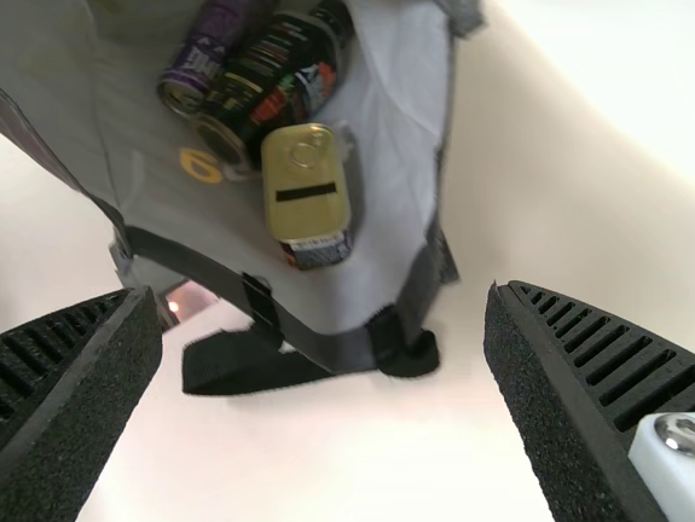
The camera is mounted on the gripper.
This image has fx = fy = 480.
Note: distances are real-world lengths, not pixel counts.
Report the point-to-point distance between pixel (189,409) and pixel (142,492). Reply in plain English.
The segment joining pixel (189,409) and pixel (142,492) has a length of 0.06m.
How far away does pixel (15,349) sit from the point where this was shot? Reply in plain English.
The scene depth at pixel (15,349) is 0.09m.
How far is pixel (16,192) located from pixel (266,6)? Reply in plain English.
The estimated distance from pixel (266,6) to pixel (16,192) is 0.27m.
